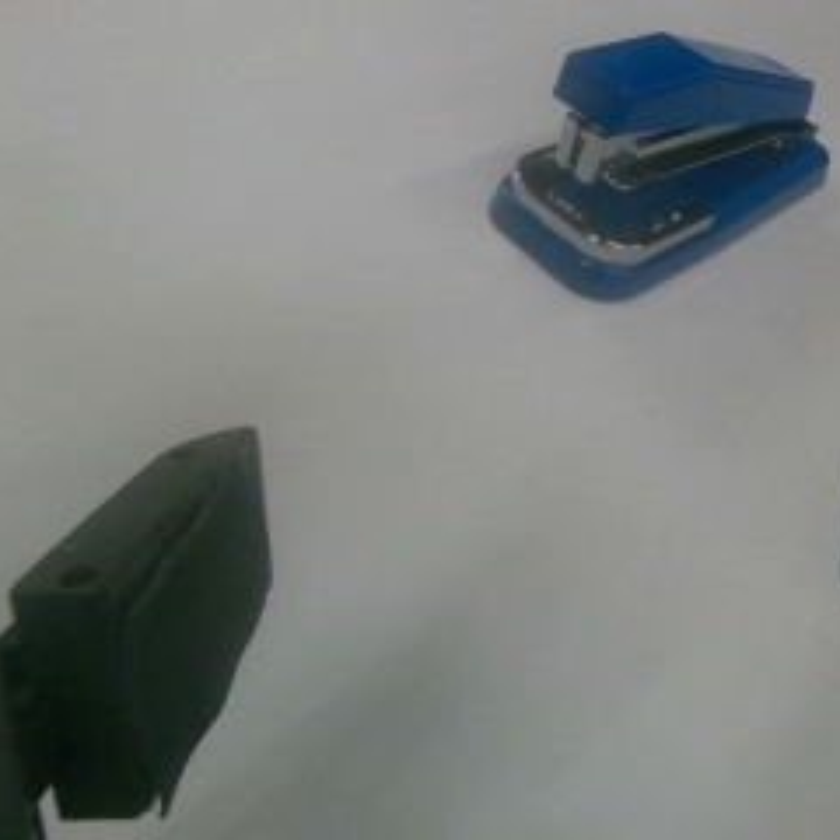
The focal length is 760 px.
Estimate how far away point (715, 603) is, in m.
0.17
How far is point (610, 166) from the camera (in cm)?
22.0
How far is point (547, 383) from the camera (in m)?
0.20
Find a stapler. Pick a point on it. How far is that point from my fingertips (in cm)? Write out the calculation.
Where the fingertips would meet: at (548, 470), depth ≈ 11.4 cm
Stapler: at (687, 152), depth ≈ 23.6 cm
Ahead = object depth − fingertip depth = 23.6 − 11.4 = 12.2 cm
Right of the fingertips ≈ 5.4 cm
Down from the fingertips ≈ -9.1 cm
Straight-line distance = √(ahead² + right² + down²) = √(12.2² + 5.4² + (-9.1)²) = 16.1 cm
